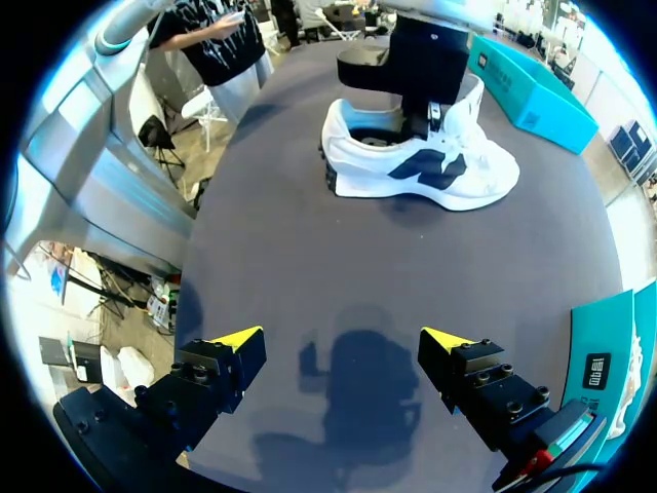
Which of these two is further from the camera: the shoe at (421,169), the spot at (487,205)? the spot at (487,205)
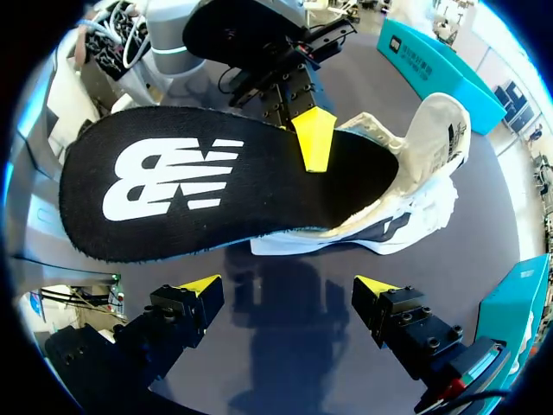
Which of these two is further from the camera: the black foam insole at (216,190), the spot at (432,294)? the spot at (432,294)
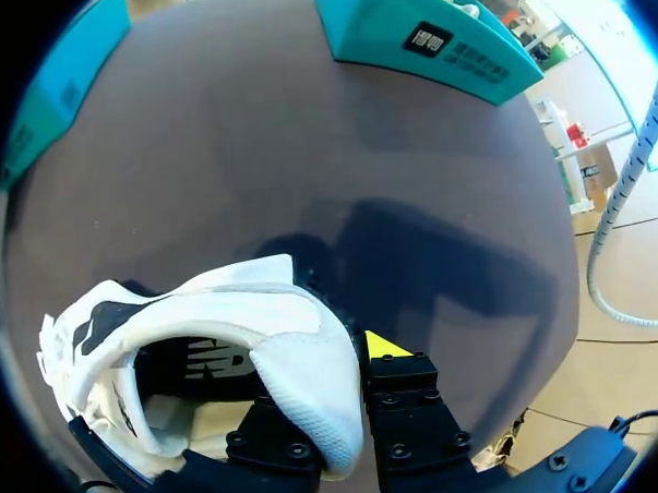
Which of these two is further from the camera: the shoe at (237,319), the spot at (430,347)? the spot at (430,347)
